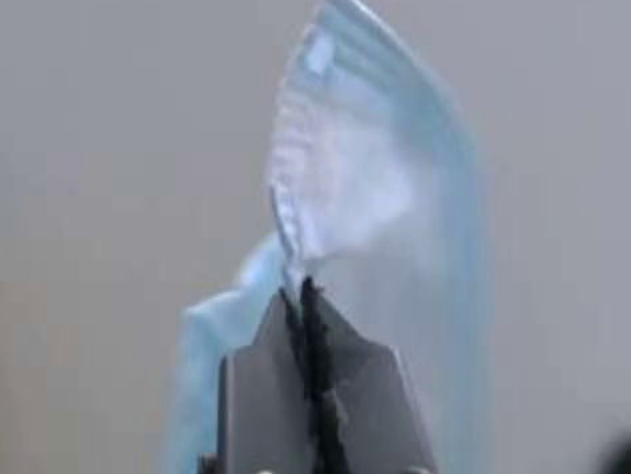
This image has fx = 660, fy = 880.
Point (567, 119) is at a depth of 5.8 feet.
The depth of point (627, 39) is 6.0 feet.
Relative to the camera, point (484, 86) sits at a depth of 5.6 feet.
